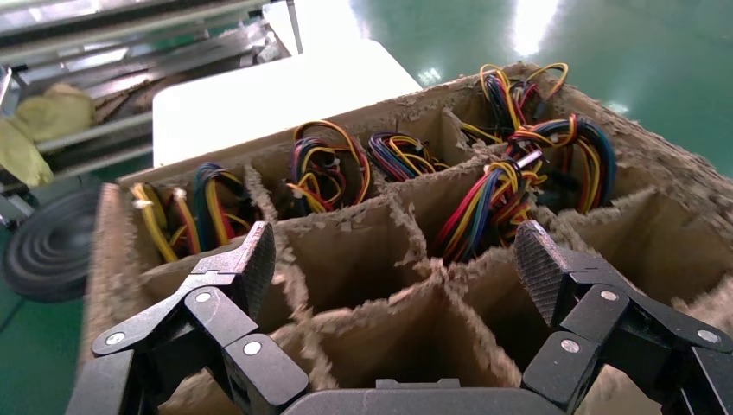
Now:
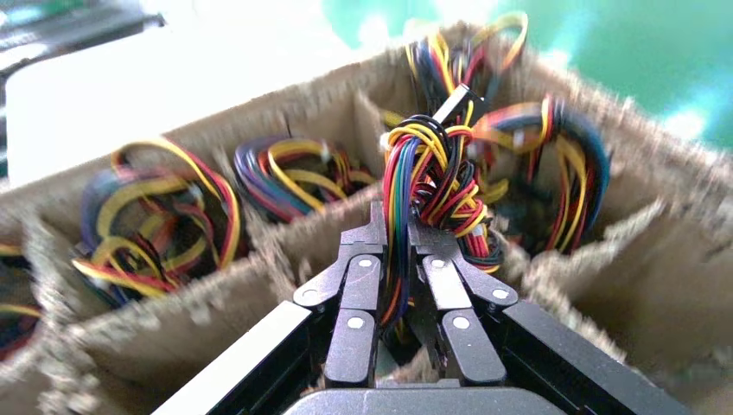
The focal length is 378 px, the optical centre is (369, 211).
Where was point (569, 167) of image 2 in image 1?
[589, 160]
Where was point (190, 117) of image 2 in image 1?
[339, 113]
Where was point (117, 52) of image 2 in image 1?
[233, 76]
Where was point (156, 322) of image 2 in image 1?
[322, 225]
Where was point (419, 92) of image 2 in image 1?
[488, 109]
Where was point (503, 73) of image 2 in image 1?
[548, 99]
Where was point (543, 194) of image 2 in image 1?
[572, 181]
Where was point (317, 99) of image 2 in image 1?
[417, 108]
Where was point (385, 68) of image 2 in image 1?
[465, 90]
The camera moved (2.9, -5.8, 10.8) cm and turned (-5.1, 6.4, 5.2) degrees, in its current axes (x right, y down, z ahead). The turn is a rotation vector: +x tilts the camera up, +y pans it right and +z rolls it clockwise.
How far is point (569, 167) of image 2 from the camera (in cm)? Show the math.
Match in image 1: (589, 160)
Lens distortion: small
Corrected for the turn = (589, 160) rotated by (5.1, -6.4, -5.2) degrees = (532, 112)
Parallax in y = 112 - 167 = -55 px
Pixels from centre = 112 - 211 = -99 px
Depth = (focal length · move down - pixels from centre · move ahead) / parallax = (378 · (-5.8) - (-99) · 10.8) / (-55) = (-2192.4 - (-1069.2)) / (-55) = -1123.2 / (-55) = 20.4 cm
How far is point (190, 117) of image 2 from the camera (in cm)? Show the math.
Match in image 1: (339, 113)
Lens distortion: small
Corrected for the turn = (339, 113) rotated by (5.1, -6.4, -5.2) degrees = (284, 79)
Parallax in x = 284 - 190 = 94 px
Pixels from centre = 284 - 369 = -85 px
Depth = (focal length · move right - pixels from centre · move ahead) / parallax = (378 · 2.9 - (-85) · 10.8) / 94 = (1096.2 - (-918)) / 94 = 2014.2 / 94 = 21.4 cm
